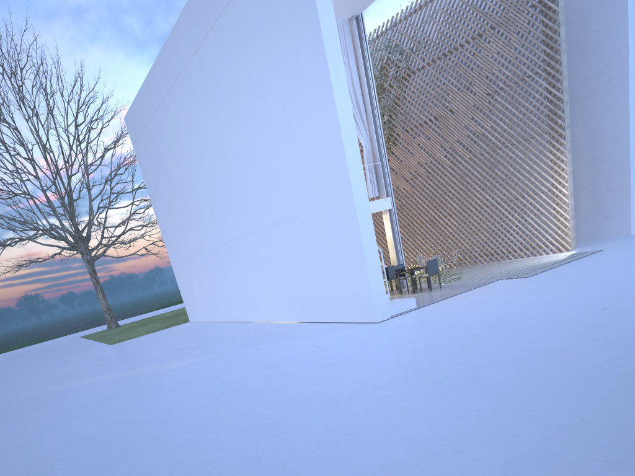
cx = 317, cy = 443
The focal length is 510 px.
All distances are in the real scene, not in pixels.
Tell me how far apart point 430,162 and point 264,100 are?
4011 millimetres

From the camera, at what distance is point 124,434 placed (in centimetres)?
406

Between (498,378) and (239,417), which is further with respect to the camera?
(239,417)

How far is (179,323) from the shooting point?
496 inches

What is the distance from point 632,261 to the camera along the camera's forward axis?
226 inches

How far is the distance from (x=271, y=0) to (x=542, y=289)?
165 inches

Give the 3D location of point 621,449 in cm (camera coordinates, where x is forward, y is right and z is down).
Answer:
(202, 120, 3)

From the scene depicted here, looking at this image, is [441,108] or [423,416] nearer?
[423,416]

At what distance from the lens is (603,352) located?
10.3 ft

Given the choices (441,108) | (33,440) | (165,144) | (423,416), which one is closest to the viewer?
(423,416)

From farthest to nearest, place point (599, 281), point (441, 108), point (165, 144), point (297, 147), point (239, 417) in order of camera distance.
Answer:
1. point (165, 144)
2. point (441, 108)
3. point (297, 147)
4. point (599, 281)
5. point (239, 417)

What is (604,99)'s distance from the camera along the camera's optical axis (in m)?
7.52

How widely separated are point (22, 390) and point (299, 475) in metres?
7.26

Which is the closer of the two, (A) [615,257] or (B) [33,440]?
(B) [33,440]

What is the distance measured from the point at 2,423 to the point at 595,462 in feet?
19.7

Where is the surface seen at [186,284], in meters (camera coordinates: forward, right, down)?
(11.52, -2.96, -3.58)

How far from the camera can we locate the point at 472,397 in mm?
2955

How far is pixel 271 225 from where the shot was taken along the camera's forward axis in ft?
23.7

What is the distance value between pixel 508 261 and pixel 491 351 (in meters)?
5.64

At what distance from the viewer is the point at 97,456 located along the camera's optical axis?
3.66 meters

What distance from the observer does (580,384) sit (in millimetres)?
2745

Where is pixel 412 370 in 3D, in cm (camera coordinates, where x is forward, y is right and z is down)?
(379, 70, -54)

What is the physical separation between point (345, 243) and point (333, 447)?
156 inches
